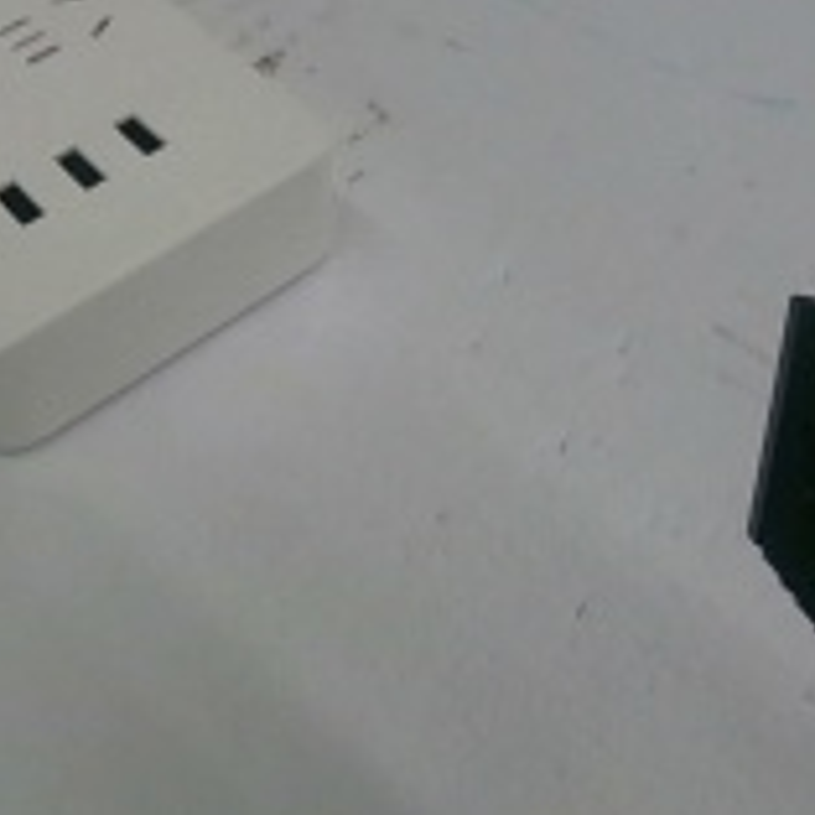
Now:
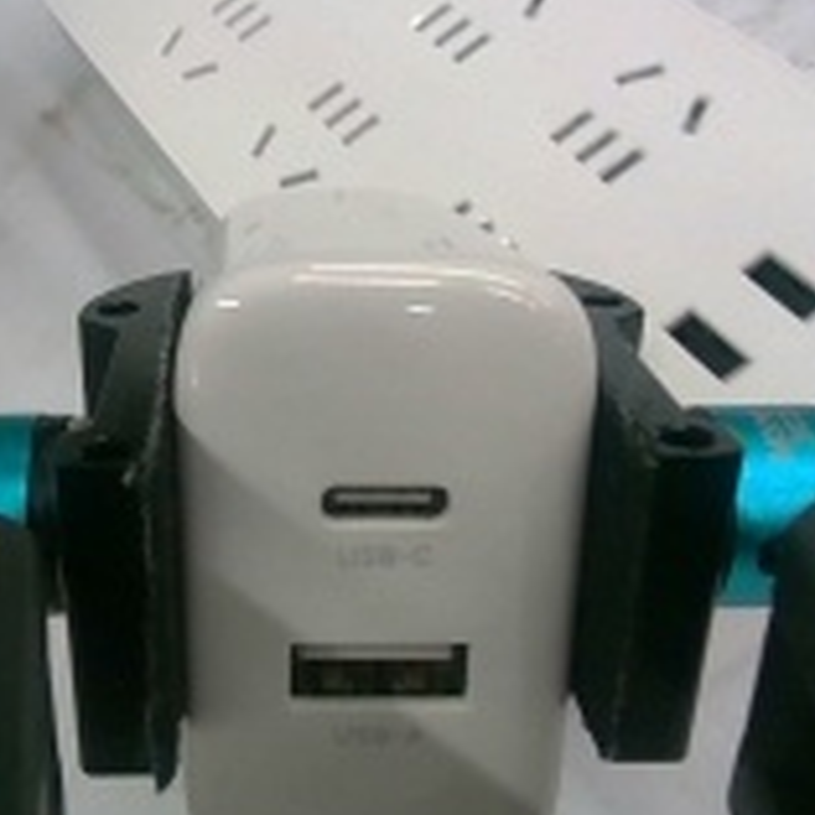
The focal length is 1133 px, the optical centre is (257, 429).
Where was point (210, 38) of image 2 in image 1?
out of view
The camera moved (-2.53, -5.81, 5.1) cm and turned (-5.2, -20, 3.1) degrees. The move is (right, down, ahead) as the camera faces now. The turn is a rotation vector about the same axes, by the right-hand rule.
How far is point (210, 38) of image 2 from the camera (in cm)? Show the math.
Same point in image 1: out of view, so can't triangulate
Estimated depth ≈ 23.6 cm
